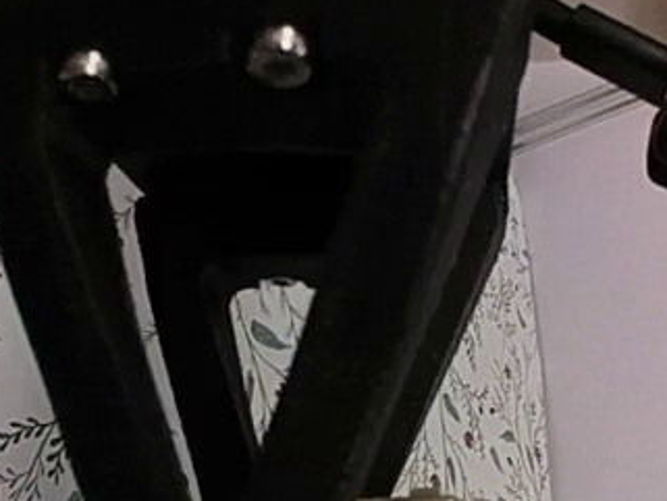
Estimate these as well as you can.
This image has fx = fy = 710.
Pixel (86, 441) further away than pixel (262, 304)? Return JSON.

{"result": false}

Let me know the depth of pixel (163, 80). Report lengths in cm. Return JSON.

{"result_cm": 7.5}

Which one is deeper in the image, pixel (551, 381) or pixel (481, 163)? Return JSON.

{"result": "pixel (551, 381)"}

Is it more than 3 centimeters from the camera to pixel (501, 92)? Return JSON.

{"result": true}

Along the viewing direction, how far away is pixel (46, 431) in cm? Return JSON.

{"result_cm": 29.0}

